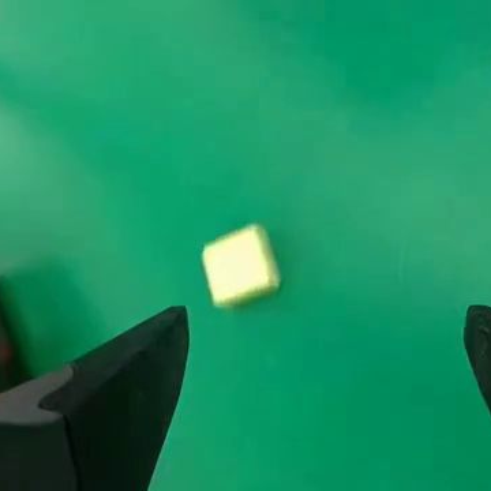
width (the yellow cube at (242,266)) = 3.6 centimetres
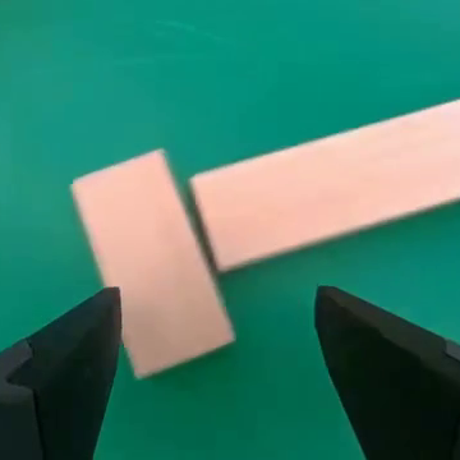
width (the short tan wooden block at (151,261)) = 2.8 centimetres
